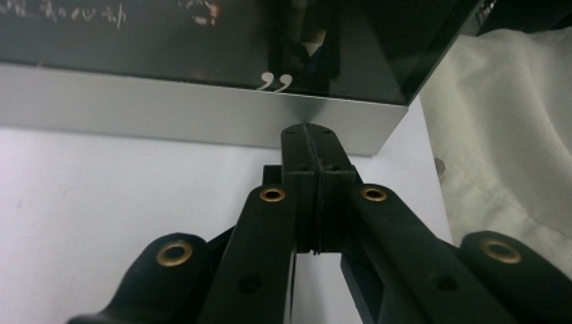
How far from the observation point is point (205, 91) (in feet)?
0.276

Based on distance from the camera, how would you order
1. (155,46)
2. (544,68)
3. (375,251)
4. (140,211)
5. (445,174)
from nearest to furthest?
(375,251) < (155,46) < (140,211) < (445,174) < (544,68)

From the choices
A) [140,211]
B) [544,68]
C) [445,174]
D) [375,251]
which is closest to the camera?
[375,251]

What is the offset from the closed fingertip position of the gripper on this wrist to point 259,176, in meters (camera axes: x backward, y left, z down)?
(-0.004, 0.015, 0.010)

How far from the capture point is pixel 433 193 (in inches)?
4.72

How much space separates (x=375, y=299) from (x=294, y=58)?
0.066 meters

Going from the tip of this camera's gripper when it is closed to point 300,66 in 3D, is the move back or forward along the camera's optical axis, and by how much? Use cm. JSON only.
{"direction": "back", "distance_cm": 2.2}

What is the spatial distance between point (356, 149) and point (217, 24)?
61 millimetres

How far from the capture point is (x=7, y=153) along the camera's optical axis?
0.101 m

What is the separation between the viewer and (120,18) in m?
0.074

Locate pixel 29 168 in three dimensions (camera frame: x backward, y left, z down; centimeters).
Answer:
(-10.1, 8.9, 0.2)

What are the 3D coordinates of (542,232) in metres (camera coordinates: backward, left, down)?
(-0.152, -0.134, 0.037)

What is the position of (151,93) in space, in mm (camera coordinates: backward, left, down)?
(-85, 39, -20)

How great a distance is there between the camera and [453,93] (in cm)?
19.2

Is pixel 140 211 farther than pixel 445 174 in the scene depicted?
No

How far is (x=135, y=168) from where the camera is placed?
0.348 ft

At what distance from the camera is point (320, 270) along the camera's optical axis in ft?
0.340

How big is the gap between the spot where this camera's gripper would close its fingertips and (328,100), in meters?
0.026

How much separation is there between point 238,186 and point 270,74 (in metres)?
0.043

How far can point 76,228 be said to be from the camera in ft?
0.316

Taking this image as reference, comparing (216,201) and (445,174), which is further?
(445,174)

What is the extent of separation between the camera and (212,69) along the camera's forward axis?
3.16 inches

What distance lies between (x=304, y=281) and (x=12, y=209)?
0.328 ft

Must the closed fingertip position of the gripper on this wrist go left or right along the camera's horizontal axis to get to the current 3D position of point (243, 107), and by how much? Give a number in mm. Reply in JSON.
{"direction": "left", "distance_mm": 18}

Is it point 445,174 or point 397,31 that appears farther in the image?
point 445,174

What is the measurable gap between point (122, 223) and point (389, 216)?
0.086m
